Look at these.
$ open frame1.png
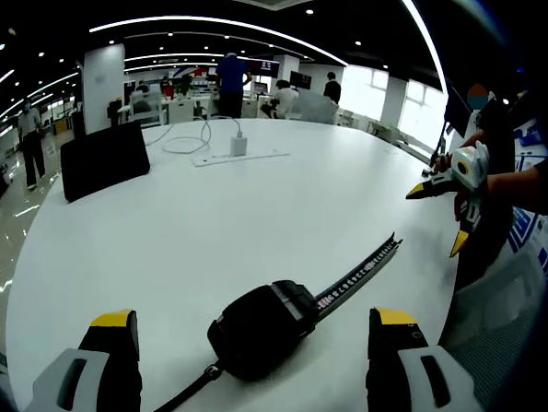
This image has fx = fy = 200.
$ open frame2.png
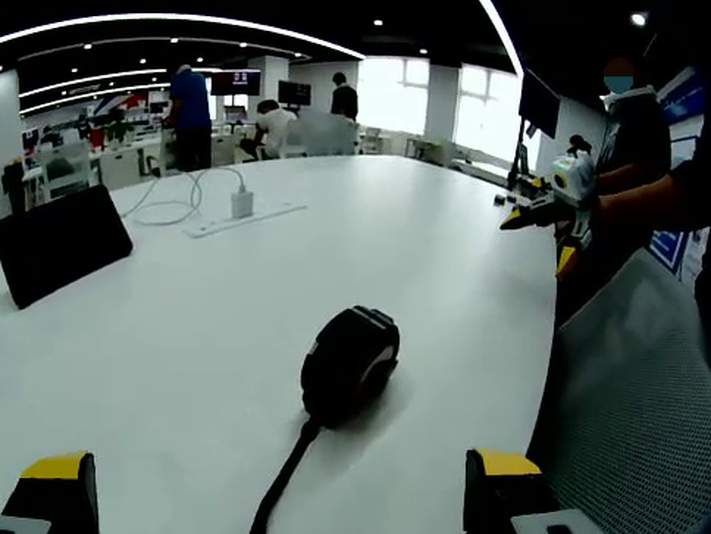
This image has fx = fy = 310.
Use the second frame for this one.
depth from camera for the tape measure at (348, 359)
205mm
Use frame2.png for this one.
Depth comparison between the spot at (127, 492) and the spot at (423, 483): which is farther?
the spot at (423, 483)
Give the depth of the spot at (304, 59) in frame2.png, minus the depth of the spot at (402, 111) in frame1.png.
1987mm
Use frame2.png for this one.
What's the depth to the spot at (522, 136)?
2140mm
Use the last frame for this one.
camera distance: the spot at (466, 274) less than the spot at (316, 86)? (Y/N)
Y
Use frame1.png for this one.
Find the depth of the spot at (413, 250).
305mm
